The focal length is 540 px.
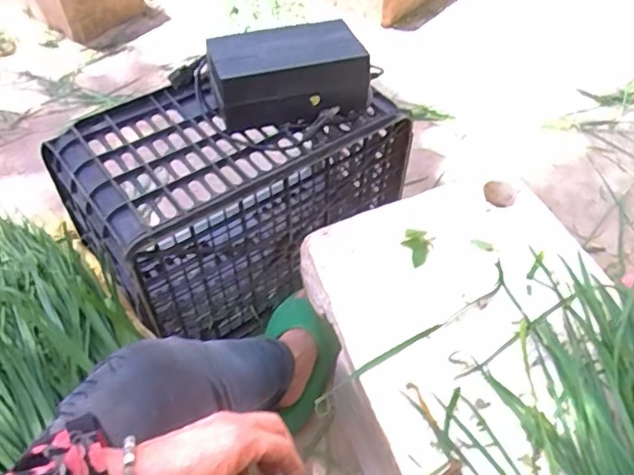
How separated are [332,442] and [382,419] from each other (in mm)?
244

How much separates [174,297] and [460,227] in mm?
402

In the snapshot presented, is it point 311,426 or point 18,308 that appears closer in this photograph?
point 18,308

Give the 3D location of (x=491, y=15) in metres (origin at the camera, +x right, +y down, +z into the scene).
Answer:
(0.548, -0.695, 1.681)

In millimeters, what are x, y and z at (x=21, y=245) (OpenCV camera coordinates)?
(-459, 13, 835)

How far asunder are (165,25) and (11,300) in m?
1.11

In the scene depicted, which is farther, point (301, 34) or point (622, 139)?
point (622, 139)

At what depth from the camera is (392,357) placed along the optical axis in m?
0.62

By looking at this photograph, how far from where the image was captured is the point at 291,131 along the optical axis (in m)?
0.77

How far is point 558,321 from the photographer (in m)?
0.65

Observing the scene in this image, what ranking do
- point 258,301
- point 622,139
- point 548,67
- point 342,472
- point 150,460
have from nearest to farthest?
point 150,460, point 342,472, point 258,301, point 622,139, point 548,67

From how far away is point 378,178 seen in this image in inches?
34.55

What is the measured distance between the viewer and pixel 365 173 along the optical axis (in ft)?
2.78

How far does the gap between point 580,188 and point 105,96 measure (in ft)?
3.78

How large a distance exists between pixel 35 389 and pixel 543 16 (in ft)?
5.63

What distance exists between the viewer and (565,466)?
1.782 feet

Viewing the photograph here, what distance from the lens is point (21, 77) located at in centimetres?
129.7

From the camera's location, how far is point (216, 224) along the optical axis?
2.264ft

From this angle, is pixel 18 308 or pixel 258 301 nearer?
pixel 18 308

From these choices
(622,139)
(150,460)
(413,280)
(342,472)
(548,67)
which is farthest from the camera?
(548,67)

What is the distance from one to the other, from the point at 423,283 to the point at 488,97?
84.2 centimetres

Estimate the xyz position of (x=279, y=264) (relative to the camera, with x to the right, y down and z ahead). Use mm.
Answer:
(-59, 42, 842)

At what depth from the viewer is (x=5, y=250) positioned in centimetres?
80.9
